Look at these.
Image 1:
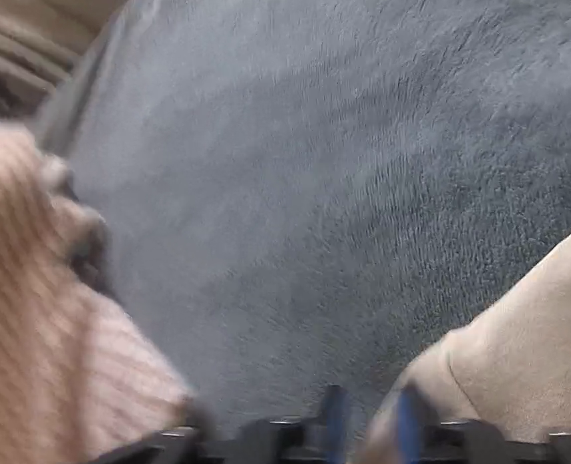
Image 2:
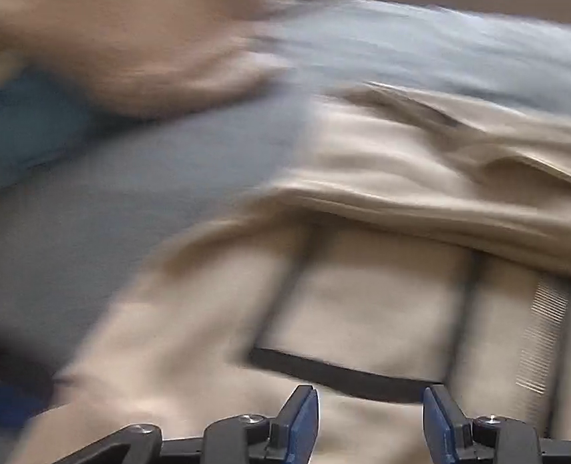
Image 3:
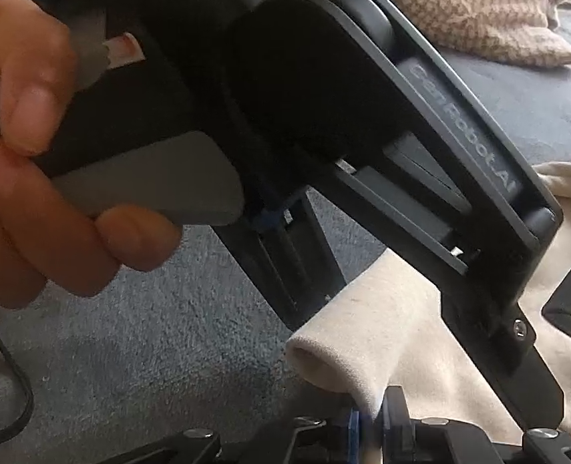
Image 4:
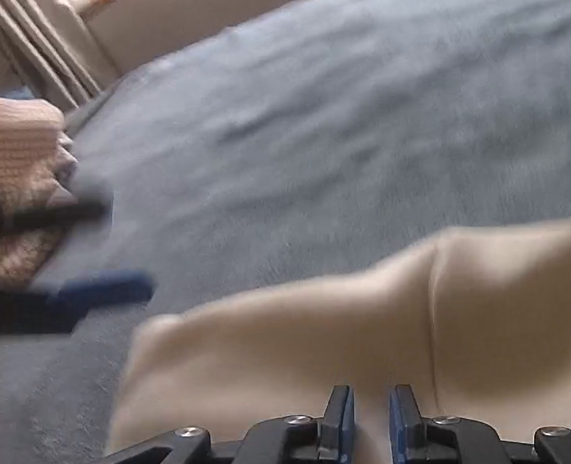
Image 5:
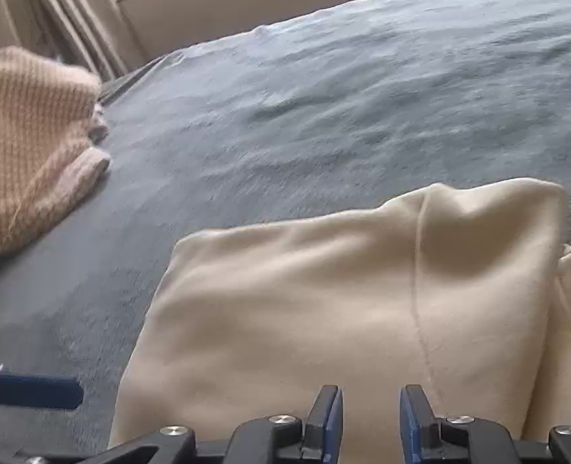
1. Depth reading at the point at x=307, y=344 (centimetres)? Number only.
21.8
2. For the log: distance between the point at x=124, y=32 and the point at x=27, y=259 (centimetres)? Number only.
140.1
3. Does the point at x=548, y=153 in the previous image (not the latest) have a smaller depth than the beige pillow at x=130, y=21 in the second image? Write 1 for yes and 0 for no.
1
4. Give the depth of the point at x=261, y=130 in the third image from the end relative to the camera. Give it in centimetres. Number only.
12.5
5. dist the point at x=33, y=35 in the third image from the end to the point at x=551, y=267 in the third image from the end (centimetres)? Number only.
26.5
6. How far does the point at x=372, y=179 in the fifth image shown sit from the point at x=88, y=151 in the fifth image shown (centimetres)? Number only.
45.2
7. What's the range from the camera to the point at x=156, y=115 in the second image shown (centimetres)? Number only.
57.1
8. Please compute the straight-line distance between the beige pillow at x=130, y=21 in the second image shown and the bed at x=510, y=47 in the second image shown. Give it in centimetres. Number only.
51.3
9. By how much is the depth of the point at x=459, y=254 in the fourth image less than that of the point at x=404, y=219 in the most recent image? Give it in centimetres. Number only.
8.4
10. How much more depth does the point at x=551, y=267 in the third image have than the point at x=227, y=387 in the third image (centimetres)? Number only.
4.1
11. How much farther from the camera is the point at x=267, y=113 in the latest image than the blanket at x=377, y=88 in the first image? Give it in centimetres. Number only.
34.8
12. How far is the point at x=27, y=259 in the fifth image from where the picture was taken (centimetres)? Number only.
55.3
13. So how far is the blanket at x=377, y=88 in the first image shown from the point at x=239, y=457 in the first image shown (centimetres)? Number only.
17.7
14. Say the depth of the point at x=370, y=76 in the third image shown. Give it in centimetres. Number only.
9.7
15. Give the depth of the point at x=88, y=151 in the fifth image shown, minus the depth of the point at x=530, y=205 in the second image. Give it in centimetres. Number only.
34.7
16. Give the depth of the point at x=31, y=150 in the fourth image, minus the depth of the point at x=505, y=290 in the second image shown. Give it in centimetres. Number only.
39.2
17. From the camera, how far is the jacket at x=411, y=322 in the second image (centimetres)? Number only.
26.1
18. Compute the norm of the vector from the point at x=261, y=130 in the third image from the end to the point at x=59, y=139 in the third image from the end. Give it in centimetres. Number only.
5.2
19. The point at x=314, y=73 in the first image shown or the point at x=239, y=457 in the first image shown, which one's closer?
point at x=239, y=457 in the first image shown
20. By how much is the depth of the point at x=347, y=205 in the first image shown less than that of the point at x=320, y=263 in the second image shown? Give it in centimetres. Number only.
11.1
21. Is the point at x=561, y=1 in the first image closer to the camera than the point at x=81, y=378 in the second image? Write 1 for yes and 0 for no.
1
